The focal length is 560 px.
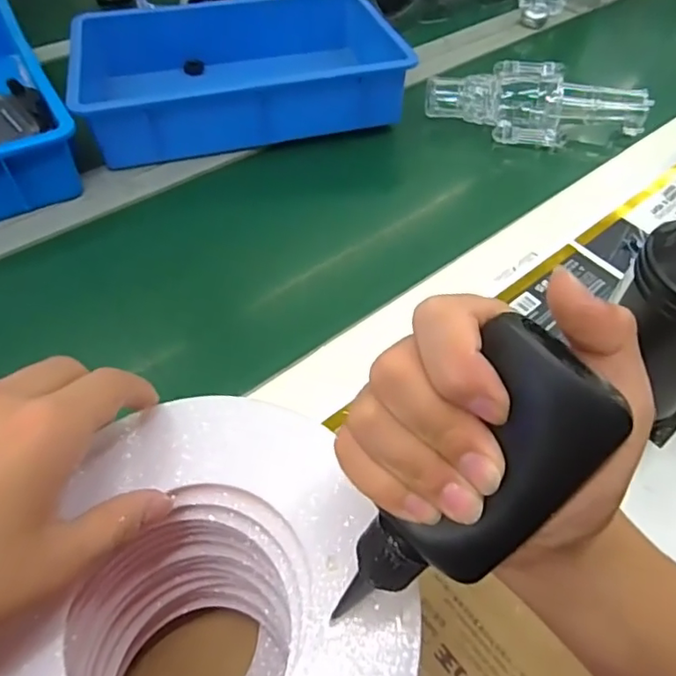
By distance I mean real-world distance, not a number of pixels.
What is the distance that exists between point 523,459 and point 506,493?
0.013m

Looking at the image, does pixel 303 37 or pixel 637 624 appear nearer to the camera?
pixel 637 624

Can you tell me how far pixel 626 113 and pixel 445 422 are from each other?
0.733m

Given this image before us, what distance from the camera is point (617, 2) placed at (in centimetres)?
103.3

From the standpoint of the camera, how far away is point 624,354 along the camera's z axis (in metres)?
0.189

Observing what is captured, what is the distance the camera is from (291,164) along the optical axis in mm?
713

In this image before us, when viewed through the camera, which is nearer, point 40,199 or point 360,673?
point 360,673

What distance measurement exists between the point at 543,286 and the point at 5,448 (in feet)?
1.658

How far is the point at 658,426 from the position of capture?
0.485 metres

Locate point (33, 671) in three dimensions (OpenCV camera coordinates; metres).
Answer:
(-0.120, 0.130, 0.240)

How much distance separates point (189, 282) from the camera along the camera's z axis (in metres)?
0.671

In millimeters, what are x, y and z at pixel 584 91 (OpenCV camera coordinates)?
(333, -335, 708)

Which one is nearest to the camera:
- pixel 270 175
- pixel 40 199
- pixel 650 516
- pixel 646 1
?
pixel 650 516

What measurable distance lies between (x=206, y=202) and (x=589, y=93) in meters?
0.525

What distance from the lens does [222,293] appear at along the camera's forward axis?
2.305 feet

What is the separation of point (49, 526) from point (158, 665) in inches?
8.25

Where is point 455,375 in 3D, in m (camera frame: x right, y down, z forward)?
(0.038, 0.011, 0.180)

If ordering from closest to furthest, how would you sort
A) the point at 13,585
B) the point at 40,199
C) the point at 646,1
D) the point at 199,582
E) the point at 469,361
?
the point at 469,361 → the point at 13,585 → the point at 199,582 → the point at 40,199 → the point at 646,1

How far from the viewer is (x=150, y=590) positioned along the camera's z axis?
0.322 meters

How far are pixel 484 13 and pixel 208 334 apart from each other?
32.40 inches

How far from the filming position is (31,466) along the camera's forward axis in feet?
0.683

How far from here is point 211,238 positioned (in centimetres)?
67.5

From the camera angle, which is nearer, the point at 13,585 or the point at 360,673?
the point at 13,585
